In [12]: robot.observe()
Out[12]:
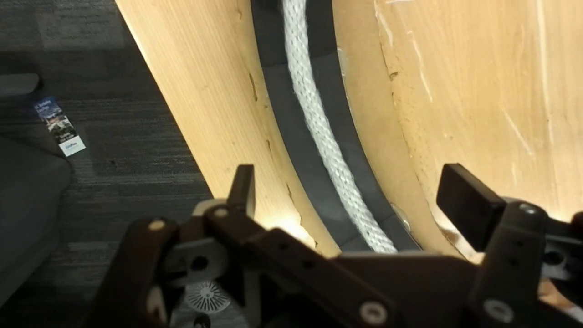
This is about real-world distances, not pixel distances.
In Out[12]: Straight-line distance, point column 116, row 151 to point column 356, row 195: 1452 millimetres.
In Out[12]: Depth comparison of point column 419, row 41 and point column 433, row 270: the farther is point column 419, row 41.
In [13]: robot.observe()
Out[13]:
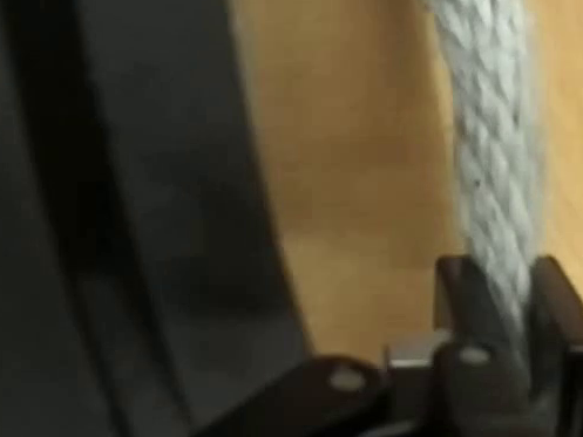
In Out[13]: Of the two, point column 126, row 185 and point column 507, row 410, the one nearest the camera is point column 507, row 410.
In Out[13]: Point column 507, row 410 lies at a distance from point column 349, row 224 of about 142 millimetres.
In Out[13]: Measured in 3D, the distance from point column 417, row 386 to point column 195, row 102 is 113 millimetres.
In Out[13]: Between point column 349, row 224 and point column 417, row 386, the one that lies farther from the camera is point column 349, row 224.
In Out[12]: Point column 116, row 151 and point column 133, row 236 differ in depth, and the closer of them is point column 133, row 236.
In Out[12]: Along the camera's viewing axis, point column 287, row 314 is 78 millimetres out.
